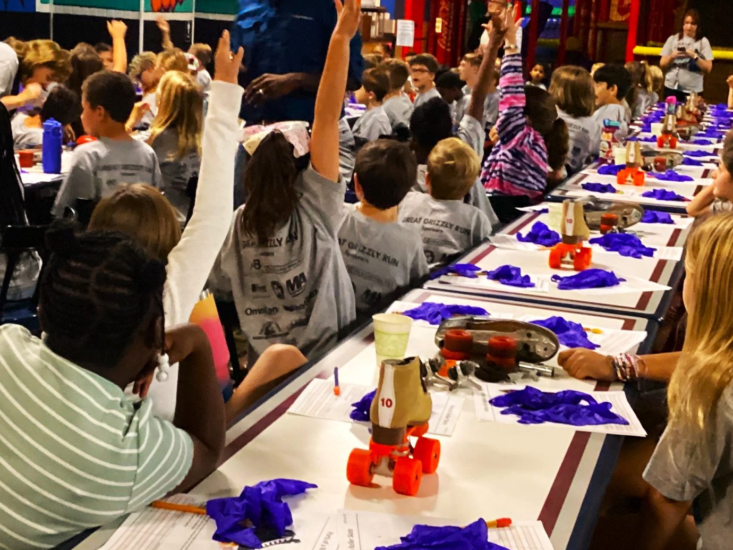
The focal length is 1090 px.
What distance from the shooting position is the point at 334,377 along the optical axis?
2.52 metres

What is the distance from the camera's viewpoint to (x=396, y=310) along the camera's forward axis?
3.14 metres

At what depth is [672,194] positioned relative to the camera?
18.5 ft

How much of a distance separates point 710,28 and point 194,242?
15.1 m

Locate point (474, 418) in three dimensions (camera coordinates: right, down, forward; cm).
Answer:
(23, 30, 234)

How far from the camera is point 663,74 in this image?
40.9 ft

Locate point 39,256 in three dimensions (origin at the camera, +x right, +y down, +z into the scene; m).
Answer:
(-1.27, -0.07, 4.16)

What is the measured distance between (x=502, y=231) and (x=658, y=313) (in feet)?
4.03

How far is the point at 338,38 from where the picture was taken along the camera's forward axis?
3.04 metres

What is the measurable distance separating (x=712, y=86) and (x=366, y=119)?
9128mm

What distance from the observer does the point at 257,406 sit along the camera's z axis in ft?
7.66

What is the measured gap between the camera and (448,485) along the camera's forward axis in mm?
1992

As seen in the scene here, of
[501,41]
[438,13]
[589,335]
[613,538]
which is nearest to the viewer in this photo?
[613,538]

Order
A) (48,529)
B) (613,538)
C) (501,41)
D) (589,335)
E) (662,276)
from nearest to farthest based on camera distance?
(48,529)
(613,538)
(589,335)
(662,276)
(501,41)

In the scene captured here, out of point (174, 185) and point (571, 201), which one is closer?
point (571, 201)

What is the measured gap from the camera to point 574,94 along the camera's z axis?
6.86m

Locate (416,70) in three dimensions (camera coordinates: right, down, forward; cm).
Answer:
(36, -147, 781)

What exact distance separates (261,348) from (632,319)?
1078mm

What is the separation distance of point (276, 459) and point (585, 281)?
1733 millimetres

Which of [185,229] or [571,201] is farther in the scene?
[571,201]

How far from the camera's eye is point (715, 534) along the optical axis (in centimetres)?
213

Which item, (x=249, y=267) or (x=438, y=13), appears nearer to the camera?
(x=249, y=267)

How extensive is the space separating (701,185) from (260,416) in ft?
14.3
